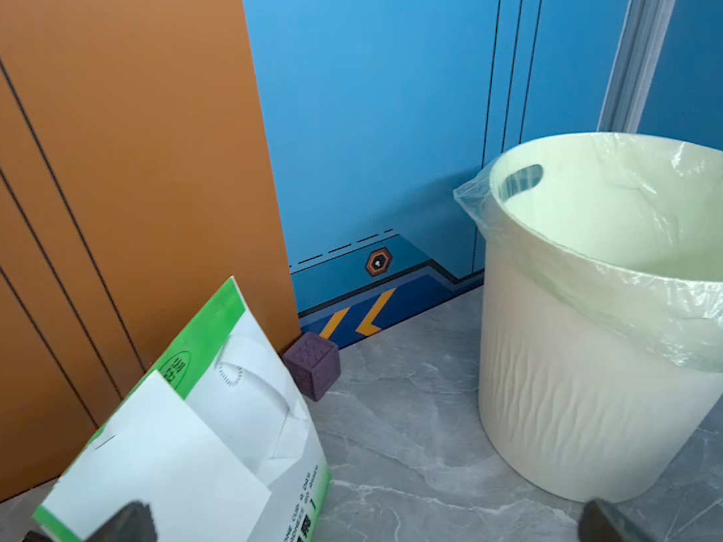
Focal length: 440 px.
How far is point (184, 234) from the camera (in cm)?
49.2
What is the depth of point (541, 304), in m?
0.37
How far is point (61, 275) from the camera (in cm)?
44.8
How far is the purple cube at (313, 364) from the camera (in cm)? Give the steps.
Physical span ≈ 7.5 cm
Endpoints: (292, 344), (333, 382)
Span in pixels = sqrt((333 - 292)^2 + (382 - 344)^2) = 56 px
Depth = focal length * physical span / span in pixels = 440 * 7.5 / 56 = 58.9 cm
